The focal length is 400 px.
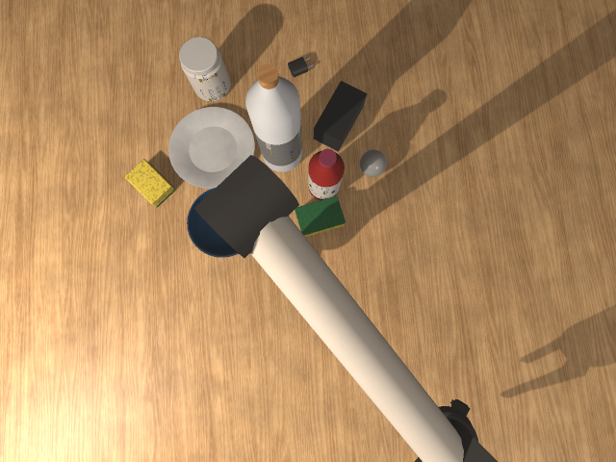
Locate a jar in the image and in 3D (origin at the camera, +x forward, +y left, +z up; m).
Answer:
(204, 68), at (0.776, 0.202, 0.317)

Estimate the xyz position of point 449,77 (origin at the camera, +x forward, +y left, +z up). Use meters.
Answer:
(0.900, -0.320, 0.348)

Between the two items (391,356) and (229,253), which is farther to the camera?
(229,253)

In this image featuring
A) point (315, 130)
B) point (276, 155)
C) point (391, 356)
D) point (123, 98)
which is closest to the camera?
point (391, 356)

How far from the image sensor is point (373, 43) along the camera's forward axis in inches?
35.99

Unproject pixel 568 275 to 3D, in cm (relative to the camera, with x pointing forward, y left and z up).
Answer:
(82.4, -54.1, -9.3)

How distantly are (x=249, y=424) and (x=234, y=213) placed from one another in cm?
60.4

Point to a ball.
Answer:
(372,163)

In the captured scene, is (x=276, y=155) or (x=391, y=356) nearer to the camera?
(x=391, y=356)

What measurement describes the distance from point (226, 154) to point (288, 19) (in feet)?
1.17

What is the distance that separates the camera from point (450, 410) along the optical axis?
1.827 feet

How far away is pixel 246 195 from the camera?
326mm

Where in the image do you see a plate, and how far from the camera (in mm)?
(210, 145), 870 mm

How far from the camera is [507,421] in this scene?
777 mm

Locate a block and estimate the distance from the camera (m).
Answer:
(339, 115), 0.822 m

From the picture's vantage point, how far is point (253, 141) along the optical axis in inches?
33.79

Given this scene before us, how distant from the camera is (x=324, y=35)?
3.013 ft

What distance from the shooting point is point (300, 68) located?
880 mm

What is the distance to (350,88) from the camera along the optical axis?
2.731 ft

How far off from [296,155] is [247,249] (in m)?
0.50

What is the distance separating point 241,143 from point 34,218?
46.9cm
